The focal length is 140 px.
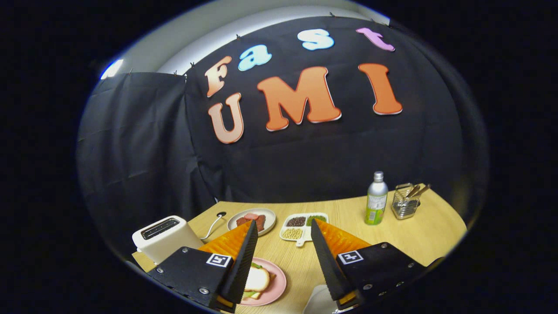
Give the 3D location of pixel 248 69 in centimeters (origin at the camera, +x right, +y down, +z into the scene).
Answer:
(-21.4, -66.7, 68.9)

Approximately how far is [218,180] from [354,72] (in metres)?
1.24

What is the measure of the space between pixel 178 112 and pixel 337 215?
1431mm

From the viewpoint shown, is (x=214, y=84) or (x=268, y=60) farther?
(x=214, y=84)

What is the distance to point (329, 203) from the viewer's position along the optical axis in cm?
57.9

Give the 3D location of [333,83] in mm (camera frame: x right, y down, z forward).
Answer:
(236, -424, 543)

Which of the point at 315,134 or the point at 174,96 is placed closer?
the point at 315,134

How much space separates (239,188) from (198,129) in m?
0.65

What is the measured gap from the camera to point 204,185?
3.442 ft

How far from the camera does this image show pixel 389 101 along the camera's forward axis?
0.46 m

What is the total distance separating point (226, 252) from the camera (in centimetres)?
7.9

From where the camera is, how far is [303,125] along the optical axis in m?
0.66

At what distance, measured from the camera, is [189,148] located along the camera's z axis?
100.1 cm

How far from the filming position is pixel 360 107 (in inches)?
20.92

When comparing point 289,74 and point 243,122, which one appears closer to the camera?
point 289,74

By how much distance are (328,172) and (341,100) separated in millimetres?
398

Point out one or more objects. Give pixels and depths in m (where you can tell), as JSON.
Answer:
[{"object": "pink plate", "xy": [279, 283]}, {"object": "white compartment tray", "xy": [301, 240], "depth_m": 0.353}, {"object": "bottle", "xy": [376, 199], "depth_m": 0.315}, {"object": "metal utensil basket", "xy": [405, 204]}, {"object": "white toaster", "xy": [163, 237]}]

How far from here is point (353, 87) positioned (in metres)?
0.52
